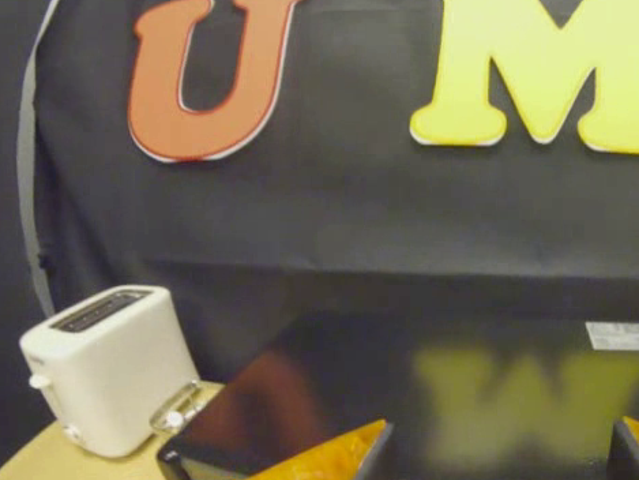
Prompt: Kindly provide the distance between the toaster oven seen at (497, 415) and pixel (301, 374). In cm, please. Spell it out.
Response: Thirteen centimetres.

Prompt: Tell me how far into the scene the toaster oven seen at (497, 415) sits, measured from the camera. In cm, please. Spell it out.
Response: Nineteen centimetres.

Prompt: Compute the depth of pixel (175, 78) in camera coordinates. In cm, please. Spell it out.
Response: Sixty centimetres.

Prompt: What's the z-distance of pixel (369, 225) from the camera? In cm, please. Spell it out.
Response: Fifty-three centimetres.

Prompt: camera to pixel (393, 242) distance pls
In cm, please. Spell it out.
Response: Fifty-three centimetres.

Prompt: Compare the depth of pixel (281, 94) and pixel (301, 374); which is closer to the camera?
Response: Pixel (301, 374).

